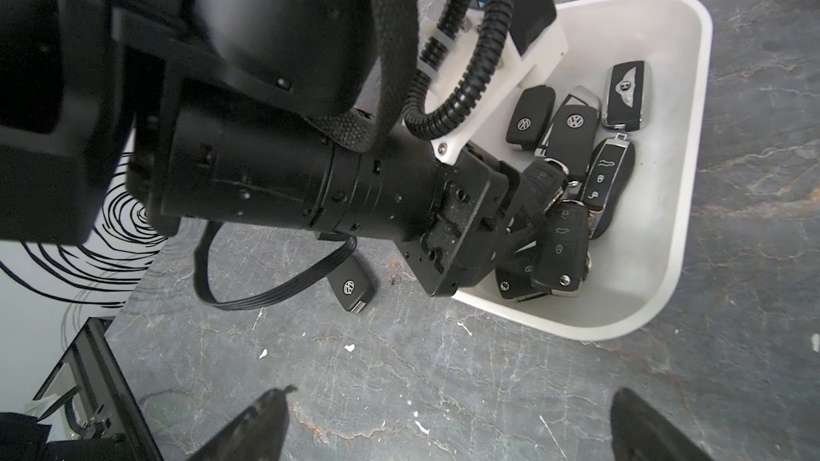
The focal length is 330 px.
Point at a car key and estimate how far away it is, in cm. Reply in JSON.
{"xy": [615, 152], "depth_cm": 25.1}
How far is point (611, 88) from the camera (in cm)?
27.9
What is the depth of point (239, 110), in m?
0.11
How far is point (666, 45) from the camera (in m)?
0.26
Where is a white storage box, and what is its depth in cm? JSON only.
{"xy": [654, 25], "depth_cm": 26.0}
